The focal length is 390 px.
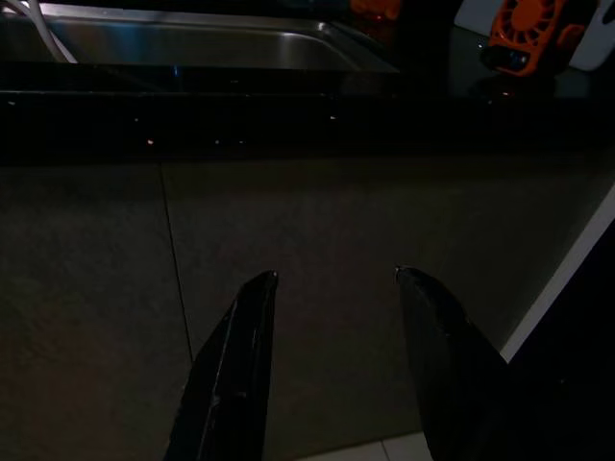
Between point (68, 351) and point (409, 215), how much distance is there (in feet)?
1.368

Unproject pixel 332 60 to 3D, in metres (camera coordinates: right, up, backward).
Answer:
(0.043, 0.245, -0.589)

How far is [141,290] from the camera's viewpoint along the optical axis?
0.406 meters

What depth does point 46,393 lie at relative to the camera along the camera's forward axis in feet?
1.514

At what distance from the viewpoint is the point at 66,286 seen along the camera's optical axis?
379mm

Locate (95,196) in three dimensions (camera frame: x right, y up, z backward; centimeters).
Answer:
(-18.1, 2.0, -33.1)

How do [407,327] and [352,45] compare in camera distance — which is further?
[352,45]

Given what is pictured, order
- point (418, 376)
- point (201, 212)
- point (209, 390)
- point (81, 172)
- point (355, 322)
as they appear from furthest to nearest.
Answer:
1. point (355, 322)
2. point (201, 212)
3. point (81, 172)
4. point (418, 376)
5. point (209, 390)

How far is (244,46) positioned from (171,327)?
478 mm

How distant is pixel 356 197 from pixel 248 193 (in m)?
0.114

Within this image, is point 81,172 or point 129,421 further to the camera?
point 129,421

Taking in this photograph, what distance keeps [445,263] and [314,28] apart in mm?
453

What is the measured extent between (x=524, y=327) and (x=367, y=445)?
1.433 ft

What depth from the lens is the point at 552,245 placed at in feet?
1.796

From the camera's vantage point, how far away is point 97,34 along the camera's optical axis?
614mm

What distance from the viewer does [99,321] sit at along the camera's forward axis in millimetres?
416

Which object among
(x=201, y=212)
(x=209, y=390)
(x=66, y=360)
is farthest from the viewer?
(x=66, y=360)

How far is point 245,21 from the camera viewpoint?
0.670 meters

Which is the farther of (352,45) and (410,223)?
(352,45)

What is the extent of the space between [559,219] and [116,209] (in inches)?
21.42

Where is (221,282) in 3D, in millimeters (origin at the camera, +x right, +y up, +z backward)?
(-93, -70, -428)

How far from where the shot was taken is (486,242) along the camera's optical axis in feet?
1.660

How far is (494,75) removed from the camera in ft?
1.363
